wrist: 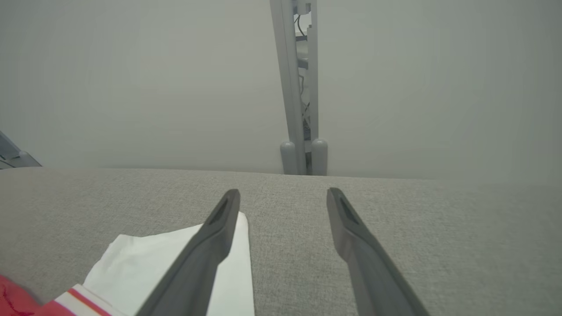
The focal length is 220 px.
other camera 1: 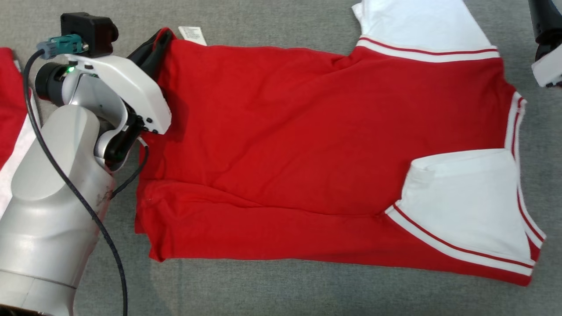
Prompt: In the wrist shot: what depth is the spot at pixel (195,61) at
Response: 17.2 in

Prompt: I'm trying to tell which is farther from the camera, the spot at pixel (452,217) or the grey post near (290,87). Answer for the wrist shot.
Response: the grey post near (290,87)

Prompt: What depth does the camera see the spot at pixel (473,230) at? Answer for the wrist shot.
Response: 7.2 in

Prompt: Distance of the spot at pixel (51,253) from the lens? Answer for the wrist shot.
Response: 8.4 in

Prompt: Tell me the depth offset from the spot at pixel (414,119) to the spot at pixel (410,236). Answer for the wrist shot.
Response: -9.6 in

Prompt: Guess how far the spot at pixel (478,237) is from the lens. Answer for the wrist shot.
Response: 6.9 in

